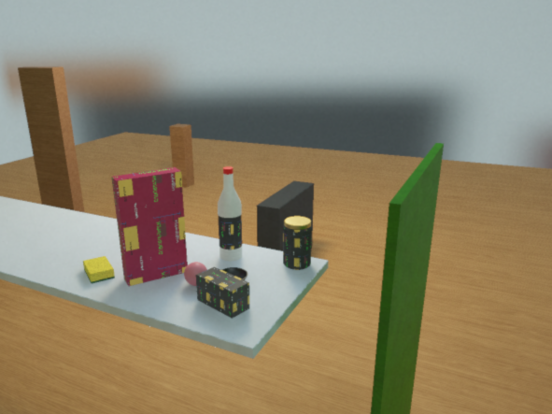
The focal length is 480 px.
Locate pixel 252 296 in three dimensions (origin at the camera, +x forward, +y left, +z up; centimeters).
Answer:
(134.8, 6.6, -25.2)

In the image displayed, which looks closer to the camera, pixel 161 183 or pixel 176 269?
pixel 161 183

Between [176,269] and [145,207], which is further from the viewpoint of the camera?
[176,269]

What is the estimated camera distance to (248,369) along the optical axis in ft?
6.74

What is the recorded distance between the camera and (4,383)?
192.8cm

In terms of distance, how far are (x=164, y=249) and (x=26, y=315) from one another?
1.46 metres

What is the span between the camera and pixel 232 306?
123.0 cm

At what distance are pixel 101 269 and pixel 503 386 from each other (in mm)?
1632

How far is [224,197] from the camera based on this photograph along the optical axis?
4.947 ft

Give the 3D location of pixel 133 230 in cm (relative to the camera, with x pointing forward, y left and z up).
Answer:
(135.3, 40.8, -6.7)

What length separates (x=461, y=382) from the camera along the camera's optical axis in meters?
2.01

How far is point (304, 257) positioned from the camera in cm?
149.4

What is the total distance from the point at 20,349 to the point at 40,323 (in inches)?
8.35

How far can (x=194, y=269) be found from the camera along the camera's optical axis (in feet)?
4.49

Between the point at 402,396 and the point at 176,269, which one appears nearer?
the point at 402,396

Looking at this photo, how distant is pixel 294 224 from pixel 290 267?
0.463 ft

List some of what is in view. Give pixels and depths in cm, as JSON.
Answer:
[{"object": "bottle", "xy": [230, 220], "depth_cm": 151.8}, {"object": "sponge", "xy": [98, 269], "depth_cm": 142.6}, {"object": "jar", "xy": [297, 243], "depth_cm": 147.2}, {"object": "ball", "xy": [193, 272], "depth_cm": 136.6}]

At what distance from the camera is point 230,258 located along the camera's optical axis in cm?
156.1
